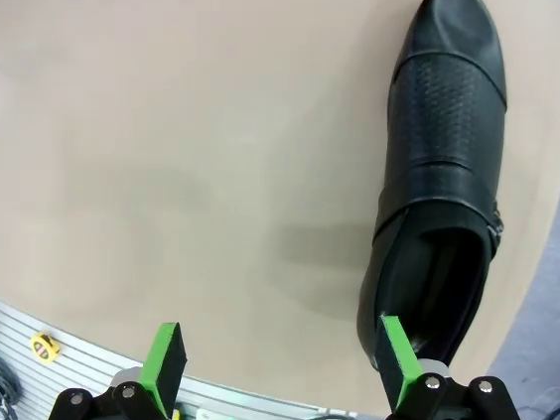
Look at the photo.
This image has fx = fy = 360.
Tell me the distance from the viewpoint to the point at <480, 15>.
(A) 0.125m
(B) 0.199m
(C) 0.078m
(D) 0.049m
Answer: B
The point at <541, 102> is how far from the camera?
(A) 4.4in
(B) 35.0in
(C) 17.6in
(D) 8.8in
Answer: D
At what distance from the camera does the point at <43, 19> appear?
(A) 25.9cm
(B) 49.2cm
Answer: A
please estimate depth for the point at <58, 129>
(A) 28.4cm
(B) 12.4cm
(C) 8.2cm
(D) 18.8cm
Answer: A
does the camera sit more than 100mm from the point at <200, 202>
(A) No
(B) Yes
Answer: B
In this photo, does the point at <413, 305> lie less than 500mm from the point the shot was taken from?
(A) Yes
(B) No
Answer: A
